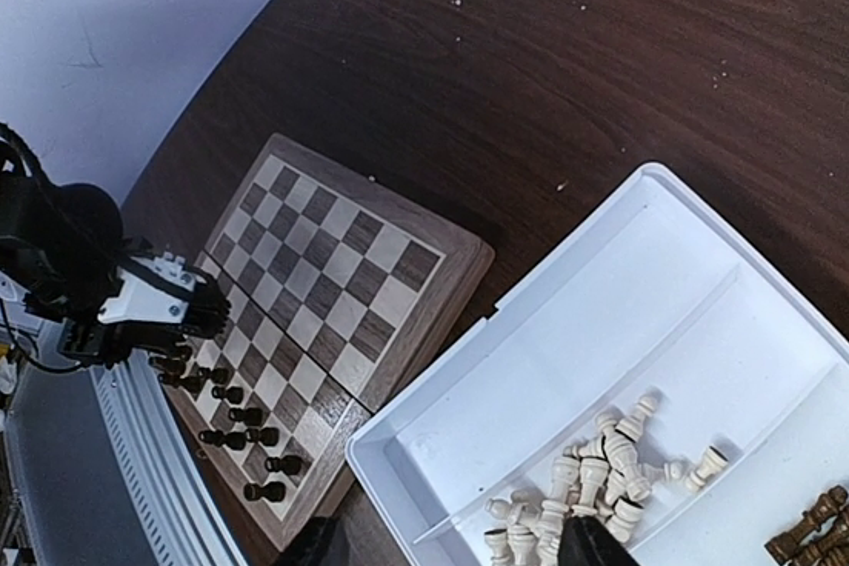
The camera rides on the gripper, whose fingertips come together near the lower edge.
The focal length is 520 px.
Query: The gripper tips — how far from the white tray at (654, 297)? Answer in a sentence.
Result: The distance from the fingertips to the white tray is 0.253 m.
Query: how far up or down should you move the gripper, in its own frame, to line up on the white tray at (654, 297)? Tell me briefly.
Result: Move the gripper 0.054 m down.
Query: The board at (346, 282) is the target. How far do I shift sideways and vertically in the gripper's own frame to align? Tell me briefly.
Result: You'd move 0.079 m left and 0.084 m down.
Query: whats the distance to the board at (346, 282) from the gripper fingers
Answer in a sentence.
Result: The separation between the fingertips and the board measures 0.320 m.
